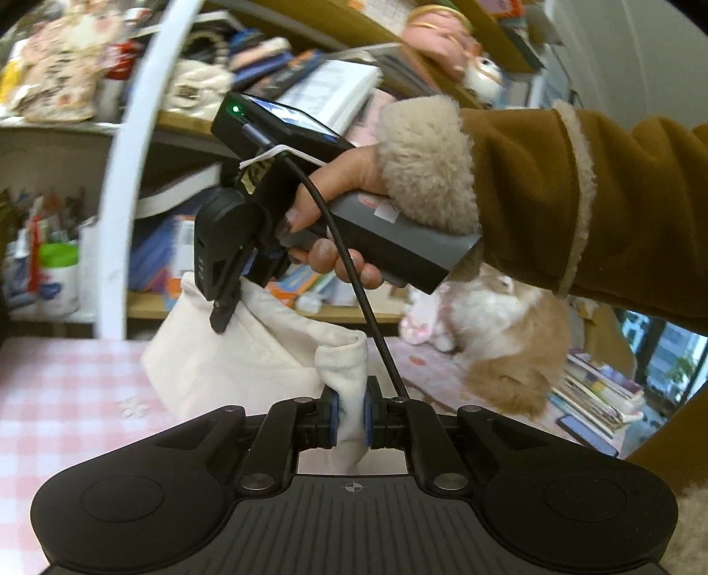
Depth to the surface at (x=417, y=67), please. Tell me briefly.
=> Looks like 17.7 in.
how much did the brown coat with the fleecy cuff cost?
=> can't tell from the photo
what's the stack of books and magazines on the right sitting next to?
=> the stack is next to a fluffy orange and white animal or toy.
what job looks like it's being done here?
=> handling or folding a cream cloth
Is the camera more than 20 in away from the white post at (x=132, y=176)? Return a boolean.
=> False
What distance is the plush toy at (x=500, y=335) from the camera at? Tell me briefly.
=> 23.3 in or so.
